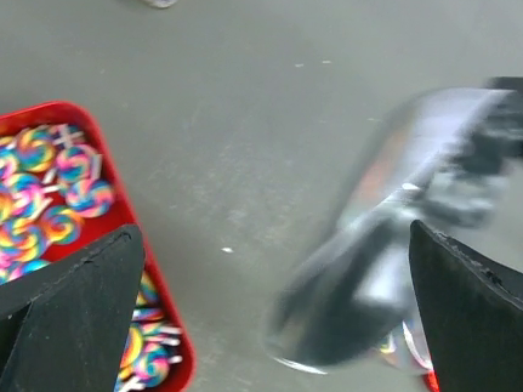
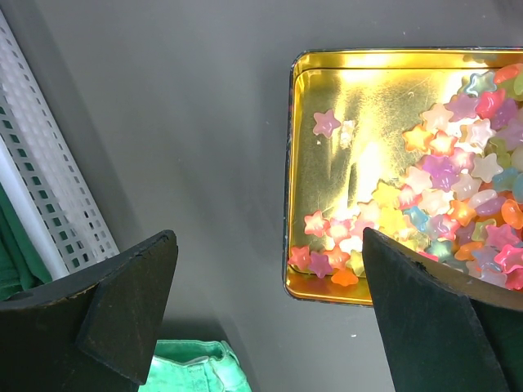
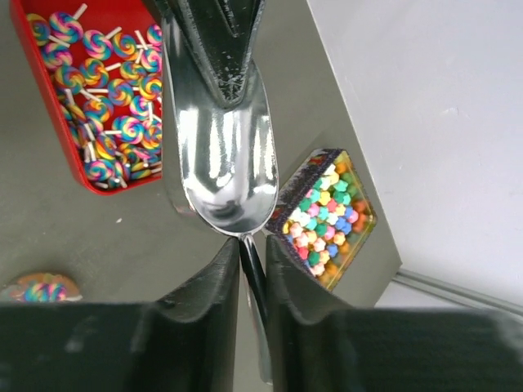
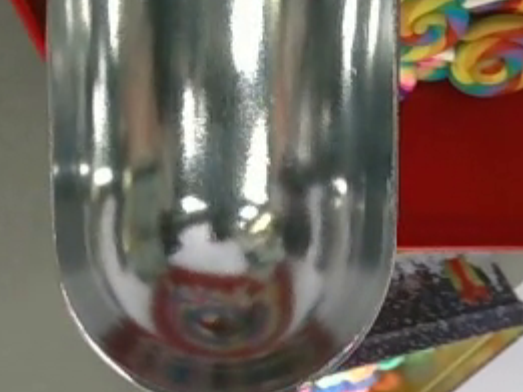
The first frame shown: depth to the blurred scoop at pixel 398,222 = 14.9 cm
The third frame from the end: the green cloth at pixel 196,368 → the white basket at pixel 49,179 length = 18.4 cm
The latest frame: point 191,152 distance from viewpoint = 11.2 cm
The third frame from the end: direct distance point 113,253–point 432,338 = 27.0 cm
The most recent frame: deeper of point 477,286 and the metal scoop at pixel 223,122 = point 477,286
